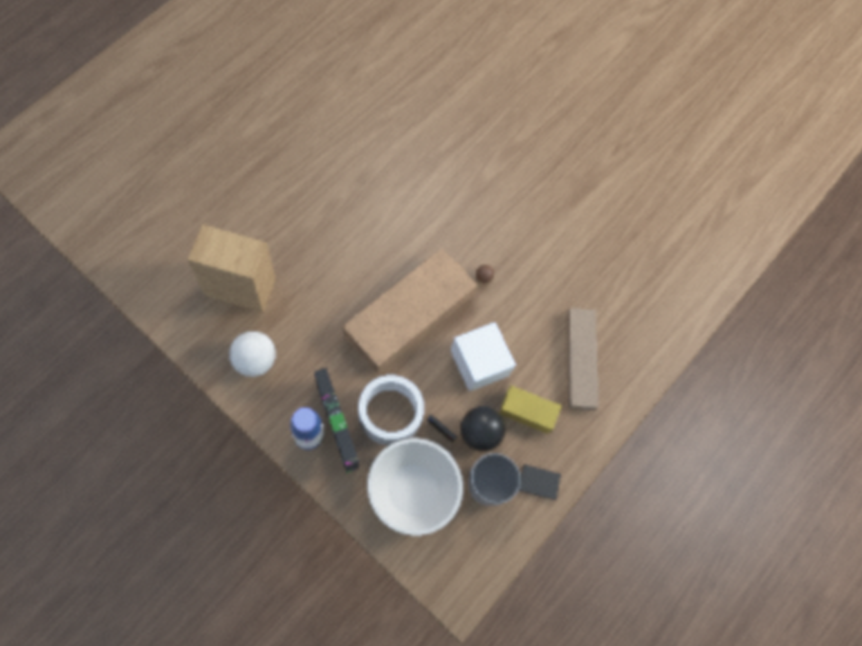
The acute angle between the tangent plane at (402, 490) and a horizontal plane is 1 deg.
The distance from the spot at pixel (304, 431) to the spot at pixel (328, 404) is 7 cm.
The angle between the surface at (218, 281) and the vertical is 0 deg.
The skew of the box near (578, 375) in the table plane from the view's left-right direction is 87 deg.
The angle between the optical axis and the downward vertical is 20 deg.
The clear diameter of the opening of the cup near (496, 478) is 7 cm.
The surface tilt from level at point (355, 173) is 0 deg.
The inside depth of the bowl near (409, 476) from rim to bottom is 5 cm.
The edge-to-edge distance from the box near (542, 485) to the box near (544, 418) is 5 cm.
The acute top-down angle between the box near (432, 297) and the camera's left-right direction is 42 deg.
